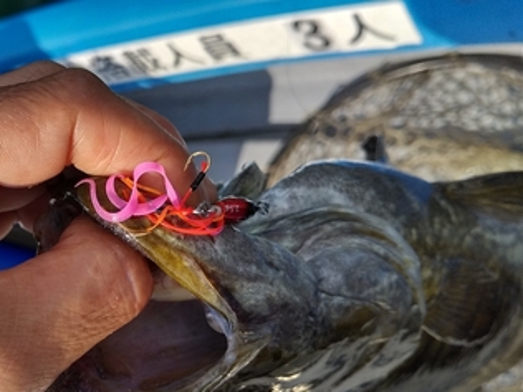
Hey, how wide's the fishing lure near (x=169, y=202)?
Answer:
2.5 cm
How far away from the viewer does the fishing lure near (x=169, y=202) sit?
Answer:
40.7 cm
